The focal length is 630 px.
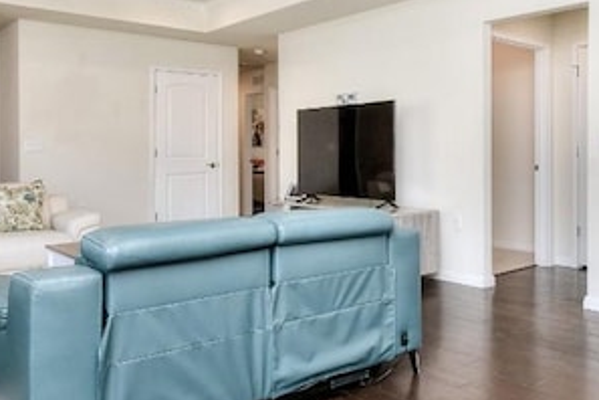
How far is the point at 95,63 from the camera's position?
7.41m

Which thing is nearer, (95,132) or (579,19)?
(579,19)

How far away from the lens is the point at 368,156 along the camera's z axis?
569 cm

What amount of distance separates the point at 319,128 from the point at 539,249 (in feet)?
8.19

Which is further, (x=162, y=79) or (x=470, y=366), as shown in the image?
(x=162, y=79)

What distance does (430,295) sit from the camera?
485cm

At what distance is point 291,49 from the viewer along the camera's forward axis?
7032 millimetres

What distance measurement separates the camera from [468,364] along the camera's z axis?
3297 mm

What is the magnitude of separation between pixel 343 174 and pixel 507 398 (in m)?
3.35

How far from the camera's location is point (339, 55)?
6.34 metres

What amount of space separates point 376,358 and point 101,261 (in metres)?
1.35

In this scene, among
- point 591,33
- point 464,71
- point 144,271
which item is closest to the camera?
point 144,271

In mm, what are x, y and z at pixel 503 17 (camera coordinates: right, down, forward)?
(1583, -1427, 4670)

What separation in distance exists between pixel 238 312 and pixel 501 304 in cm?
259

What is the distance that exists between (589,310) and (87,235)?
3.31m

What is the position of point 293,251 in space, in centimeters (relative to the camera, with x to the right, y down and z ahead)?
(-1, 21, 271)

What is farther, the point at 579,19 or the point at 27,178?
the point at 27,178

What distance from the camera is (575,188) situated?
578 centimetres

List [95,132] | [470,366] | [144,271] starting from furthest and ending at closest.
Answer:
[95,132] → [470,366] → [144,271]

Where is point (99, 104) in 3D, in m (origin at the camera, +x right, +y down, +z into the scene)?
(-2.10, -1.06, 7.45)

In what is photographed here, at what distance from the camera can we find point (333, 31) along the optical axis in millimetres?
6400

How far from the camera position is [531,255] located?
6287mm

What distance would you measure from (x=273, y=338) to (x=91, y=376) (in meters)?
0.69
